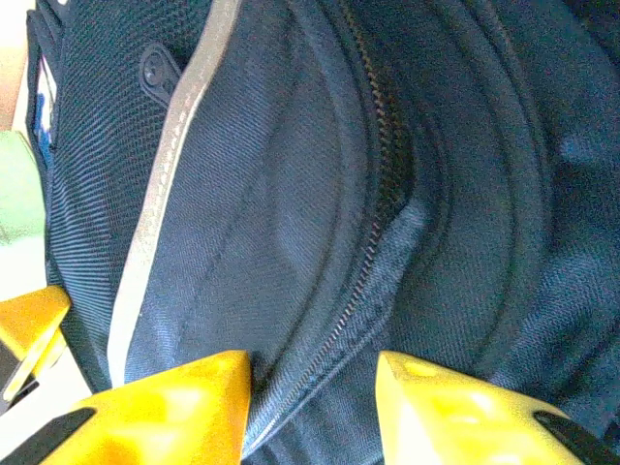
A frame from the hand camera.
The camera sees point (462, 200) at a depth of 83 millimeters.
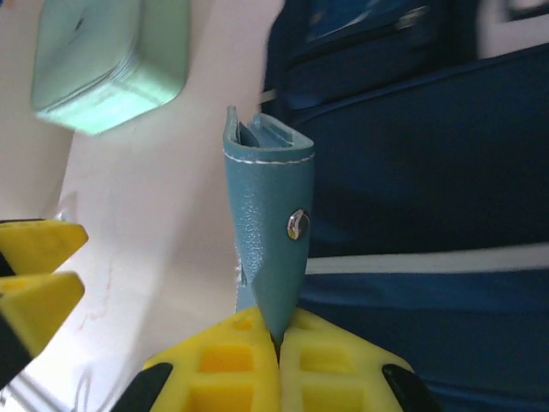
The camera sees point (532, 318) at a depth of 141 millimeters.
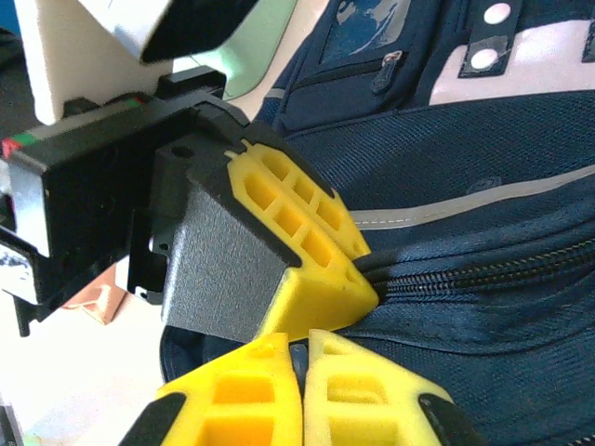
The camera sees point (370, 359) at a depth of 77 millimeters.
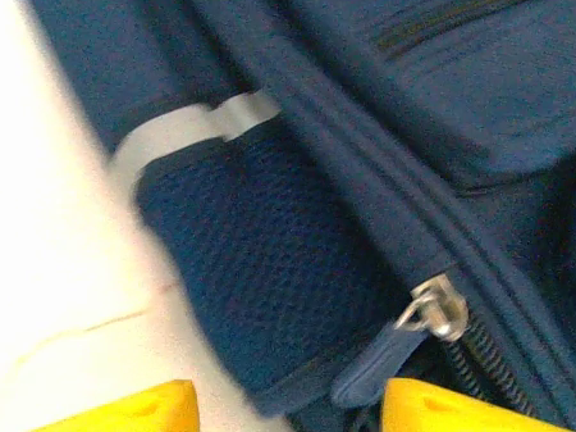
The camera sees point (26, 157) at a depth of 160 millimeters.
